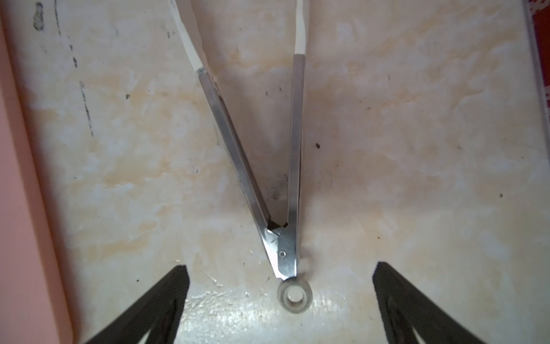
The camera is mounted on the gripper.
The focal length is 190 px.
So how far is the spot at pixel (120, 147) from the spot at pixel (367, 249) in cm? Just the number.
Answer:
20.4
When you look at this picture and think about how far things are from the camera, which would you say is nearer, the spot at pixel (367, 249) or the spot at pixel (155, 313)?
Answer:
spot at pixel (155, 313)
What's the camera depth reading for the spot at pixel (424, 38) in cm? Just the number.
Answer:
14.5
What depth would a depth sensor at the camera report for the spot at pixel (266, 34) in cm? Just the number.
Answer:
14.9
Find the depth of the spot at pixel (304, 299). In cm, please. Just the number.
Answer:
14.3
